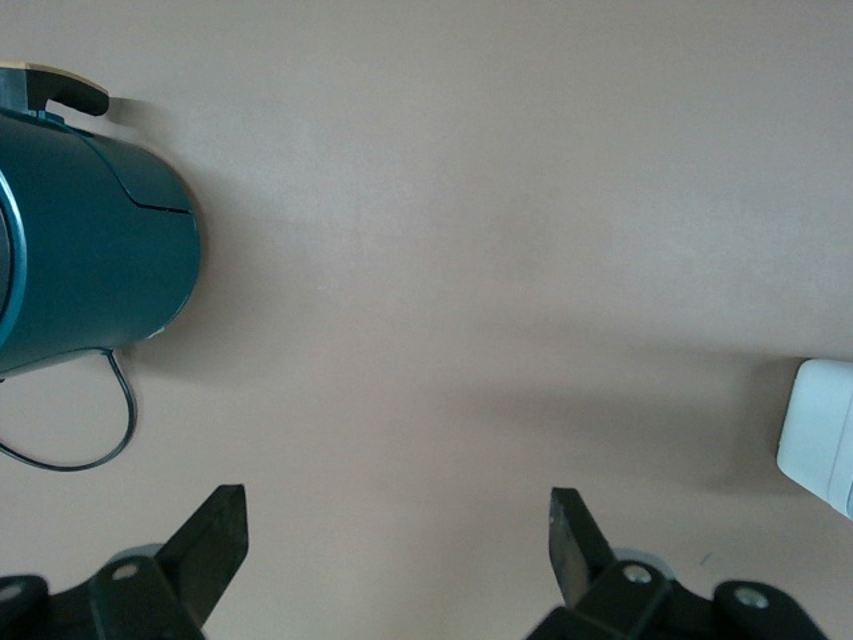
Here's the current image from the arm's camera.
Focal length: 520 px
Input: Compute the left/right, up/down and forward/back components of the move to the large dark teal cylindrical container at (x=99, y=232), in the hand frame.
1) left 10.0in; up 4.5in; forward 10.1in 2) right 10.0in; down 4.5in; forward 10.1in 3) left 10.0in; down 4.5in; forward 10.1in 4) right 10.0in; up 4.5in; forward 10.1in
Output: 1
